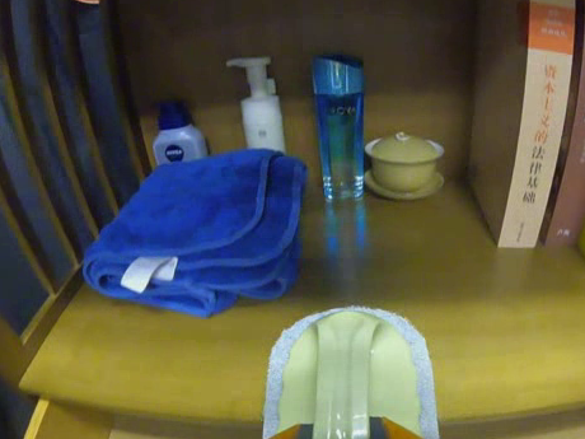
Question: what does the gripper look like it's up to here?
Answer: it seems to be reaching toward the things on a shelf, though it's not clear which one it's after.

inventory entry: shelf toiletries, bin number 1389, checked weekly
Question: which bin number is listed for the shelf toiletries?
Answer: bin 1389

Question: In terms of depth, which comes first from the camera: the saucer at (405,191) or the wooden cabinet at (388,299)? Reply in plain English.
Answer: Of the saucer at (405,191) and the wooden cabinet at (388,299), the camera is closer to the wooden cabinet.

Question: So how far is the saucer at (405,191) from the folded blue towel at (202,230)? Reply in plain English.
Answer: The straight-line distance between the saucer at (405,191) and the folded blue towel at (202,230) is 227 millimeters.

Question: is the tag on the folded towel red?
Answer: no, the tag on the towel is white.

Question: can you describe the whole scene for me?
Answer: it's a wooden shelf with a folded blue towel on the left and a few toiletry bottles lined up behind it. a lidded cup on a saucer sits near the back, and some books stand upright on the right. a pale green gripper pokes in from the bottom.

